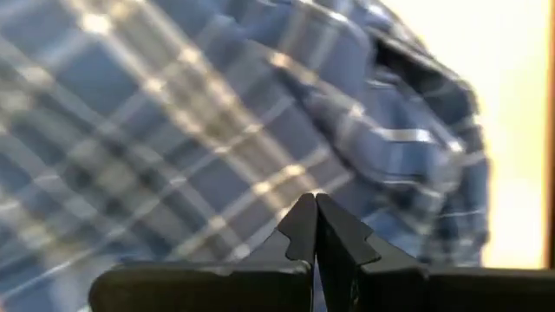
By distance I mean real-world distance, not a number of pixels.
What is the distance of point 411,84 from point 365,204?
68 mm

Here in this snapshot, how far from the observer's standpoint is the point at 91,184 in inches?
5.06

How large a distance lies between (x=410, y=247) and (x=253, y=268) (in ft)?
0.447

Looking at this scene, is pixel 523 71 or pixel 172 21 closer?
pixel 172 21

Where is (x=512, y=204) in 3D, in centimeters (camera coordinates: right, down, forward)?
(16.1, 3.1, 19.3)

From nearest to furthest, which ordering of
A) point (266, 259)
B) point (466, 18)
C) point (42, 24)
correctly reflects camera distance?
point (266, 259)
point (42, 24)
point (466, 18)

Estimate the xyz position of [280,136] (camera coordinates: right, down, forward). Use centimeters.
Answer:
(0.0, -1.1, 13.3)

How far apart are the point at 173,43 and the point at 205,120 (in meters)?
0.035

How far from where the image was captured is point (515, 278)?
0.110 ft

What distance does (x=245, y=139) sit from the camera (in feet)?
0.434

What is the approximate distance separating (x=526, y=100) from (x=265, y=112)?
18.0 centimetres

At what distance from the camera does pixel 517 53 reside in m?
0.179

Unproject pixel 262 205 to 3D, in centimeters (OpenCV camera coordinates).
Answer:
(-0.9, 2.3, 13.8)

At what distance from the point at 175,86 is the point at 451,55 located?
0.534 ft

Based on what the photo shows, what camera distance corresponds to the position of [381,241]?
0.068 metres

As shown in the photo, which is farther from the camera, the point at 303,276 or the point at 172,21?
the point at 172,21

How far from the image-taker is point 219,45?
12.3cm

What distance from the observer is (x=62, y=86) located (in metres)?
0.116

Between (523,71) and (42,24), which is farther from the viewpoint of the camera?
(523,71)

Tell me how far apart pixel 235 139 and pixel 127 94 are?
0.050m

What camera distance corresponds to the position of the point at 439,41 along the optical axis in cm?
17.0

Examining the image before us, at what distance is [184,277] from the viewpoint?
0.113 ft

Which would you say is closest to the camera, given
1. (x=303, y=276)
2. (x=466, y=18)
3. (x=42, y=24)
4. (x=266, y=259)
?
(x=303, y=276)
